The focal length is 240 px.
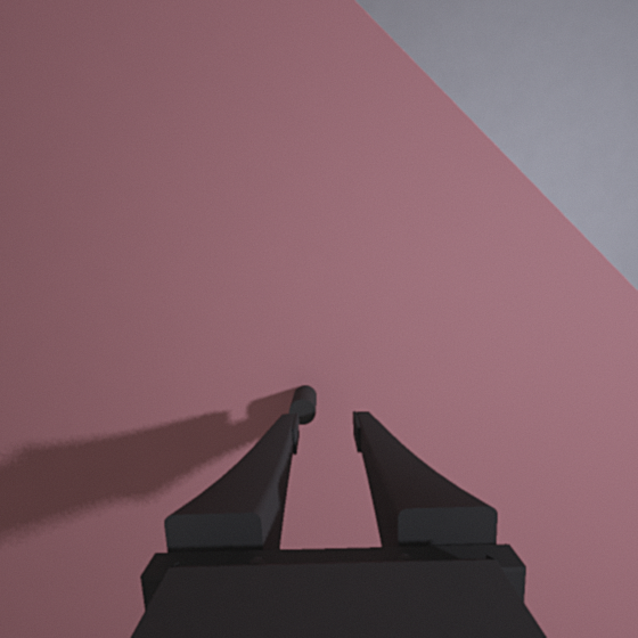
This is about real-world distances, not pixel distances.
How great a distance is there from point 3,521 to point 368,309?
0.325m

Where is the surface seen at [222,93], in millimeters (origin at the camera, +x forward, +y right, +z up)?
(150, -60, 141)

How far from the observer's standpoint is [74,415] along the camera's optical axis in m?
0.176

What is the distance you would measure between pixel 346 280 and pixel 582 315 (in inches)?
6.30

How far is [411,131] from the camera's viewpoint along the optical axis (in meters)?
0.151

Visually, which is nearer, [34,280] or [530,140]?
[34,280]

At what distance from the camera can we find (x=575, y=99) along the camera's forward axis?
857 millimetres

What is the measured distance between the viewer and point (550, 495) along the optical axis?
0.176 meters

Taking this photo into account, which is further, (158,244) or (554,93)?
(554,93)

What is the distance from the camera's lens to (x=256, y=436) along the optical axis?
0.176 meters

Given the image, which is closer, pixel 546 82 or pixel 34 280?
pixel 34 280

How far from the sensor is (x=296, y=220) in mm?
158

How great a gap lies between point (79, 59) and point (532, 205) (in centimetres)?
30.0

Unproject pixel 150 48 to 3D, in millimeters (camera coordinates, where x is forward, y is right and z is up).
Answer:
(148, -104, 167)

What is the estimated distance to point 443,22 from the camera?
2.749 ft

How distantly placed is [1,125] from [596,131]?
1.506m

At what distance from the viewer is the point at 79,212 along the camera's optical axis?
0.525 feet
